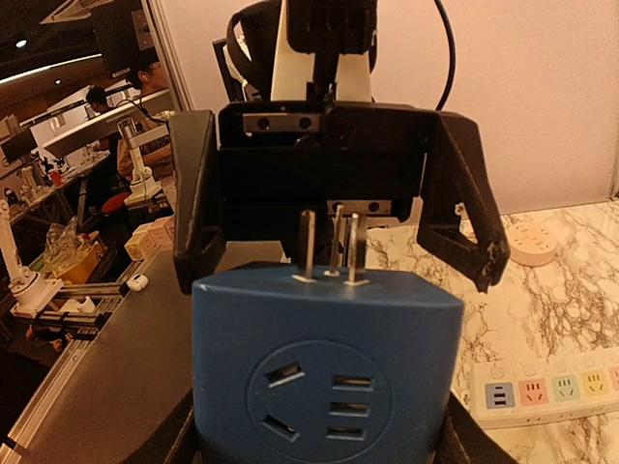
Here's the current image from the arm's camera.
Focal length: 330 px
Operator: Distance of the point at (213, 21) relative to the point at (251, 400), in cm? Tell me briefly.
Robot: Around 72.5 cm.
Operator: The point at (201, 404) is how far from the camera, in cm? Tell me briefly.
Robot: It's 6.7 cm away.
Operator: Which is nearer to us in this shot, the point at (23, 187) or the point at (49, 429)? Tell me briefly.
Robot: Pretty sure it's the point at (49, 429).
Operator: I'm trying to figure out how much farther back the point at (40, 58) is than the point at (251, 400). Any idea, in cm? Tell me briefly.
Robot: My estimate is 305.3 cm.
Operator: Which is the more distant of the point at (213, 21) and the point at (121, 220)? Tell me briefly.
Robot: The point at (121, 220) is the farther one.
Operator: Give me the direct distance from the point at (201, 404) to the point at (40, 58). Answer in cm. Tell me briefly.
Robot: About 520.5 cm.
